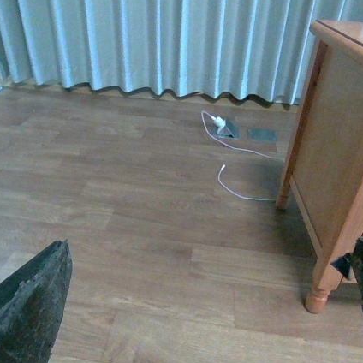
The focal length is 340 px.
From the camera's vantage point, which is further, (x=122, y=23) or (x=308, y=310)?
(x=122, y=23)

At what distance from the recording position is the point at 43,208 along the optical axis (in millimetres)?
987

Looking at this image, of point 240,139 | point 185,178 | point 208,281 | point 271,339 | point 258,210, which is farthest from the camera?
point 240,139

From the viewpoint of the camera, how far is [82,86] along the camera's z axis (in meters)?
1.90

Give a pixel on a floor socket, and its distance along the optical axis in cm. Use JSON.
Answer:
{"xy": [228, 130], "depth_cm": 149.3}

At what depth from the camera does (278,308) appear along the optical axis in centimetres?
73.5

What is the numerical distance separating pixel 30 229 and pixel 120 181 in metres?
0.33

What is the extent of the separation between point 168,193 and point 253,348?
55.0 cm

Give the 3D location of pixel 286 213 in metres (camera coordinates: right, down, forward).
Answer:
(0.314, 0.097, 1.030)

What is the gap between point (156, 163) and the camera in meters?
1.24

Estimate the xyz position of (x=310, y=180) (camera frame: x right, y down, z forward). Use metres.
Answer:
(0.299, -0.003, 0.801)

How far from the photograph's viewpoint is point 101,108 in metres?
1.64

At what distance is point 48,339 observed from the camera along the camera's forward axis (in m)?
0.09

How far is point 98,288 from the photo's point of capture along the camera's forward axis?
2.485 ft

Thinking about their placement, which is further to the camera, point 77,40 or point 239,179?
point 77,40

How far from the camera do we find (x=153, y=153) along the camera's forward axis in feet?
4.26

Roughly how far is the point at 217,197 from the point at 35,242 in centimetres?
54.8

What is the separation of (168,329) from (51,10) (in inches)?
61.41
